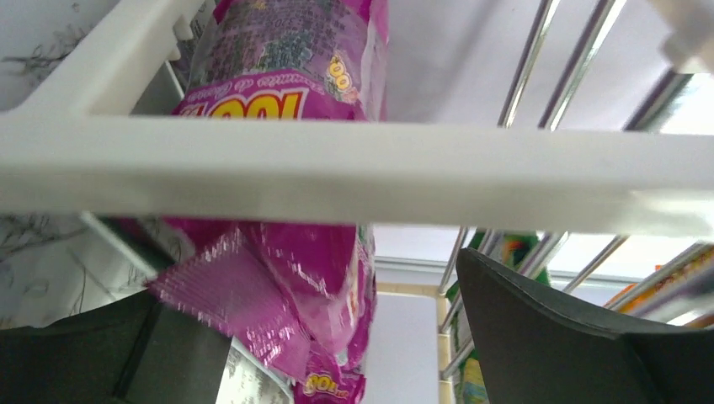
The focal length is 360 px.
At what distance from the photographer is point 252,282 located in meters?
0.107

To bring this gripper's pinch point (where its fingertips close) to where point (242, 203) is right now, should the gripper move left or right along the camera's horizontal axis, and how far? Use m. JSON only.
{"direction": "left", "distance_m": 0.023}

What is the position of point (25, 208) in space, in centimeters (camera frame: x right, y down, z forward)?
(-7.6, 0.1, 8.2)

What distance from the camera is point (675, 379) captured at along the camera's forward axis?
0.052 metres

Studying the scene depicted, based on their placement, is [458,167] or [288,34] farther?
[288,34]

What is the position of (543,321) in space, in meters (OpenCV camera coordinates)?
(0.042, 0.026, 0.082)

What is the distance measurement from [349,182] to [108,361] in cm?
5.5

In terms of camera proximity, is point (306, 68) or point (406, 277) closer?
point (306, 68)

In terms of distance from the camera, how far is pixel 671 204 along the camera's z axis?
73 millimetres

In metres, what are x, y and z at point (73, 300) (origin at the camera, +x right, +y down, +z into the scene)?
(-0.090, 0.030, 0.112)

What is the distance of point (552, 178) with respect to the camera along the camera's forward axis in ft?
0.235

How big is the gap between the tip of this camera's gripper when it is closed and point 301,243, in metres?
0.049

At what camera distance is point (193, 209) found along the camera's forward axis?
0.082m

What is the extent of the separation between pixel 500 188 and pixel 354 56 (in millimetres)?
79

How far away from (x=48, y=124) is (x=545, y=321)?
11.7 centimetres

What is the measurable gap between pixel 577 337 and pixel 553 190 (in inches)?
1.13

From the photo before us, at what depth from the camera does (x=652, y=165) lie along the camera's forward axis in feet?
0.239

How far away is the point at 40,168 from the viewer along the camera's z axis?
0.073m

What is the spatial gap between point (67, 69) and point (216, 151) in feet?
0.157

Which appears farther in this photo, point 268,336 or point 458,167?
point 268,336

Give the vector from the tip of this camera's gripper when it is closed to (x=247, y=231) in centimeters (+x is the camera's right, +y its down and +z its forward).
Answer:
(-2.8, -1.2, -5.1)

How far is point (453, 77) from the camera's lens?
0.315 m

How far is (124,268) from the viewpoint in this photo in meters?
0.134

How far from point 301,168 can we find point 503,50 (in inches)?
10.78

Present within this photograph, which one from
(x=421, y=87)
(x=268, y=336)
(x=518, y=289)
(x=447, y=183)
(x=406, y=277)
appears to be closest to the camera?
(x=447, y=183)

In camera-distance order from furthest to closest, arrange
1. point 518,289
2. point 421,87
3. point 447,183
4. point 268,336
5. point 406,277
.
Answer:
point 406,277 → point 421,87 → point 268,336 → point 518,289 → point 447,183

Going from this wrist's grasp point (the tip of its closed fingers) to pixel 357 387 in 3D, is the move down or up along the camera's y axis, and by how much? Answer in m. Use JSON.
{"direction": "down", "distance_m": 0.150}
